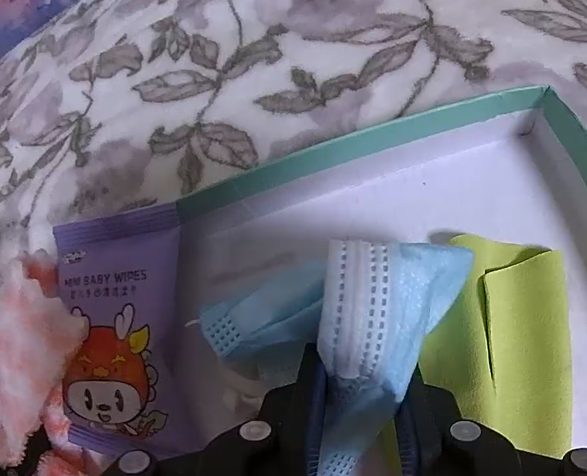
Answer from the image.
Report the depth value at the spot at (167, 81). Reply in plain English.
I'd say 0.212 m.
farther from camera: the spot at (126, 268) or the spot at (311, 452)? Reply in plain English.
Farther: the spot at (126, 268)
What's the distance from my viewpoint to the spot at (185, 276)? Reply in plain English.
It's 0.164 m away.
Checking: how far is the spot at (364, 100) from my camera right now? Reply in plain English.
The spot at (364, 100) sits about 0.170 m away.
